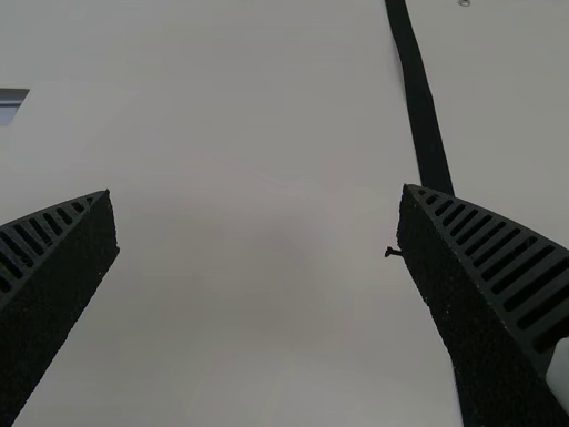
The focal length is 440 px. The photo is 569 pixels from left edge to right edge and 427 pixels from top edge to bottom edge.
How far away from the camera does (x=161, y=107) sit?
0.398m

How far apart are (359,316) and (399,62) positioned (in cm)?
28.0

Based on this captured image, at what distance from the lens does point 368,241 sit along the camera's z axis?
315 mm

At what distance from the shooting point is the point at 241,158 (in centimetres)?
36.1

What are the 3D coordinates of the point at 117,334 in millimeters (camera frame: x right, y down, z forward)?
(-105, 76, 273)

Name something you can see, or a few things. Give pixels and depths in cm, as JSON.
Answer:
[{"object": "long black strip", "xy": [424, 107], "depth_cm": 40.0}]

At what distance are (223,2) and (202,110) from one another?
0.190 m

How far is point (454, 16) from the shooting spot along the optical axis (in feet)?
1.616

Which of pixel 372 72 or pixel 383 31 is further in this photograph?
pixel 383 31

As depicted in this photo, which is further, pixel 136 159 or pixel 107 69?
pixel 107 69

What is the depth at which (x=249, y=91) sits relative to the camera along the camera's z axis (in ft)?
1.351

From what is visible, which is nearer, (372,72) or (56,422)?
(56,422)

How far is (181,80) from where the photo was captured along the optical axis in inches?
16.53

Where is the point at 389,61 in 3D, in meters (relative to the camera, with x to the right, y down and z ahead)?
(0.108, -0.155, 0.441)

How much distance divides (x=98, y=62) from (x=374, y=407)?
0.403 metres

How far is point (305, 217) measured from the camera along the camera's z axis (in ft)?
1.071

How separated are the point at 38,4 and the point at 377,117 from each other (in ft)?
1.372

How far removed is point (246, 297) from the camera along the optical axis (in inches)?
11.35
